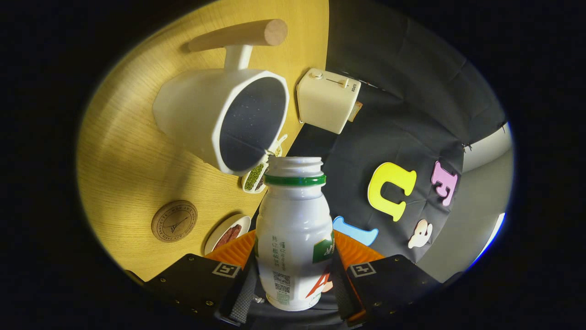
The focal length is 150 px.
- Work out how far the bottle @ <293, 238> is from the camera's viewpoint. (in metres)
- Relative to the camera, the bottle @ <293, 238> sits at a depth of 0.079 m.
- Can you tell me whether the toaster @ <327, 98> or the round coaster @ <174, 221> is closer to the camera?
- In the depth comparison of the toaster @ <327, 98> and the round coaster @ <174, 221>, the closer one is the round coaster.
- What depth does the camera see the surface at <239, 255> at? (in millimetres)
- The distance from the camera to the surface at <239, 255> is 85 mm.
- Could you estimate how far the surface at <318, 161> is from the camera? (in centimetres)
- Looking through the camera, the surface at <318, 161> is about 9.1 cm away.
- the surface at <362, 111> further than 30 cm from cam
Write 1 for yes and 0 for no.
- 1
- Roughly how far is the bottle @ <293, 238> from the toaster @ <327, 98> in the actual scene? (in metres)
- Taking depth into account, the bottle @ <293, 238> and the toaster @ <327, 98> are 0.366 m apart.
